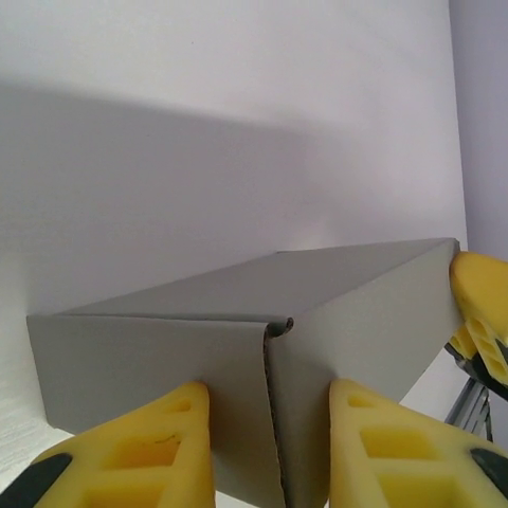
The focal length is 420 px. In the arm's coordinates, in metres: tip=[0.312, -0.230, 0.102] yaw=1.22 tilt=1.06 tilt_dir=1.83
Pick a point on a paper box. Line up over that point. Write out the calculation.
Paper box: at (163, 355)
Spot straight below the gripper: (263, 407)
Gap right in the image ≈ -0.009 m
Gap up in the image ≈ 0.010 m
Image right, in the arm's axes = (cos(yaw), sin(yaw)) = (cos(1.22), sin(1.22)) = (0.344, 0.939)
Image up, in the arm's axes = (-sin(yaw), cos(yaw)) = (-0.939, 0.344)
Move = gap right · image right + gap up · image up = -0.009 · (0.344, 0.939) + 0.010 · (-0.939, 0.344) = (-0.012, -0.005) m
Goal = tip + move = (0.312, -0.230) + (-0.012, -0.005) = (0.300, -0.235) m
Length of the move = √((-0.012)² + (-0.005)²) = 0.013 m
Lined up to begin with (within 0.02 m)? 0.013 < 0.02, so yes
